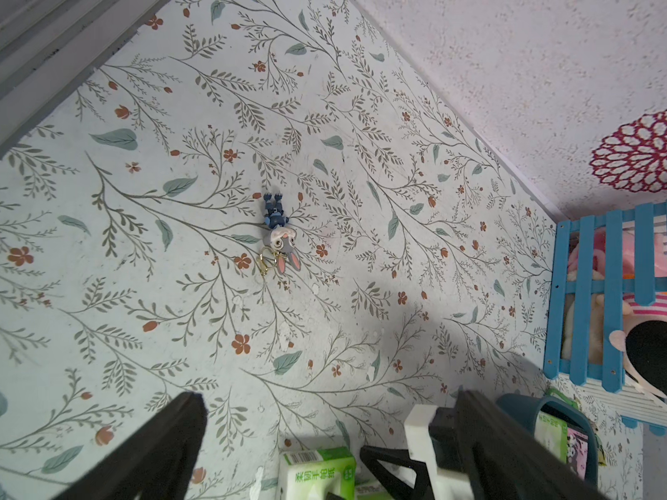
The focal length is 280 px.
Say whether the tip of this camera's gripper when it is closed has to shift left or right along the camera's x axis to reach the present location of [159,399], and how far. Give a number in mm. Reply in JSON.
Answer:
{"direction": "left", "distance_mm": 144}

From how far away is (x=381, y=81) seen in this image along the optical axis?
41.7 cm

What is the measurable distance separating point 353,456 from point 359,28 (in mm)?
520

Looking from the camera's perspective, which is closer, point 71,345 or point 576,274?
point 71,345

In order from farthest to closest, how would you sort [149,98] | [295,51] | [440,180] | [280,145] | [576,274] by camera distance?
1. [576,274]
2. [440,180]
3. [295,51]
4. [280,145]
5. [149,98]

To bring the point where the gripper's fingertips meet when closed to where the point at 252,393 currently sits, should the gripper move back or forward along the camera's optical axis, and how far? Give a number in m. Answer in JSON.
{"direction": "forward", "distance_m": 0.170}

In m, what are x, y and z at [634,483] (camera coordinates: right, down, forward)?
(0.616, 0.446, 0.564)

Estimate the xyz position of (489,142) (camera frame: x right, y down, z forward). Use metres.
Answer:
(0.311, -0.201, 0.551)

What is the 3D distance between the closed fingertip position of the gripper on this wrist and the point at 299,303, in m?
0.212

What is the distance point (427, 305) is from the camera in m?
0.393

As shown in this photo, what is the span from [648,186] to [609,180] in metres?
0.057

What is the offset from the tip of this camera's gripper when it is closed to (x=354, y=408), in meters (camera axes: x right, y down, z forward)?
(0.022, 0.116, 0.218)

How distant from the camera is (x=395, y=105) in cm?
42.5

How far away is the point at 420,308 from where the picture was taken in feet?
1.265

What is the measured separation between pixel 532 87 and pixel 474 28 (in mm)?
133

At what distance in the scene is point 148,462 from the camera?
0.061 m

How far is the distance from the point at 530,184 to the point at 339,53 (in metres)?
0.473

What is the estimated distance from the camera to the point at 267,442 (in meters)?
0.264

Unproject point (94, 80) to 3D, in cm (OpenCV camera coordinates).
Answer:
(-21.2, -14.2, 25.0)

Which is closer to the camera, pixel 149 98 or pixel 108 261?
pixel 108 261

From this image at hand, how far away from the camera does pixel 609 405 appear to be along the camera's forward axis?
55.5cm

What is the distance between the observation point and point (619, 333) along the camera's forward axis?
1.394 ft

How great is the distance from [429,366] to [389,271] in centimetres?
13.3

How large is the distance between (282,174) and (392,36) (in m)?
0.310

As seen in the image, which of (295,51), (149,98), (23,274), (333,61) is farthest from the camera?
(333,61)

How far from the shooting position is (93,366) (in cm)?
21.8

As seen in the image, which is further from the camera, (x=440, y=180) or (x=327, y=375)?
(x=440, y=180)
